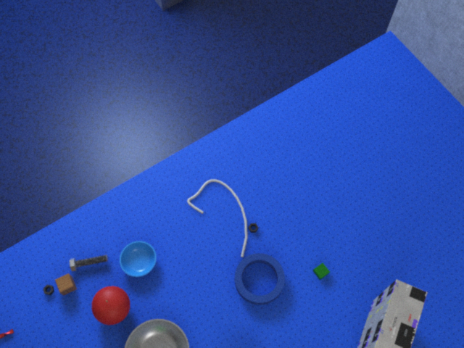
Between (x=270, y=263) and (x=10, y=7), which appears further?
(x=10, y=7)

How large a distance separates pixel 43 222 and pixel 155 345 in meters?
0.936

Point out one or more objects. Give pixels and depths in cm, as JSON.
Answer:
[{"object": "bolt", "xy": [87, 262], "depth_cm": 119.1}, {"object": "block", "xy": [321, 271], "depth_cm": 118.5}]

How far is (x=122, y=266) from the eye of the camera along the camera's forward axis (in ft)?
3.872

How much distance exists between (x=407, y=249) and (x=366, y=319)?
0.185 metres

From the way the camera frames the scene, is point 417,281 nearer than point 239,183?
Yes

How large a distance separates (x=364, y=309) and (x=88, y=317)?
579mm

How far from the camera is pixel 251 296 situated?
1153mm

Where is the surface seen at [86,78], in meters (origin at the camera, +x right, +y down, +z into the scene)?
(-0.563, -0.369, 2.151)

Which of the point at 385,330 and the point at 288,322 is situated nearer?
the point at 385,330

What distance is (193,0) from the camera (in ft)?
7.577

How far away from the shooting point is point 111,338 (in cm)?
114.3

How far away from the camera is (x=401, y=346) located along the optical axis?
3.129ft

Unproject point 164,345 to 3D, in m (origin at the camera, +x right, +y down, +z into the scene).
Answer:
(-0.138, 0.350, 1.133)

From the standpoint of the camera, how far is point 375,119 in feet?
4.443

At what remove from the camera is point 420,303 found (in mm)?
984

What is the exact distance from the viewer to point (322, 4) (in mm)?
2297

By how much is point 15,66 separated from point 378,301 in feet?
5.587
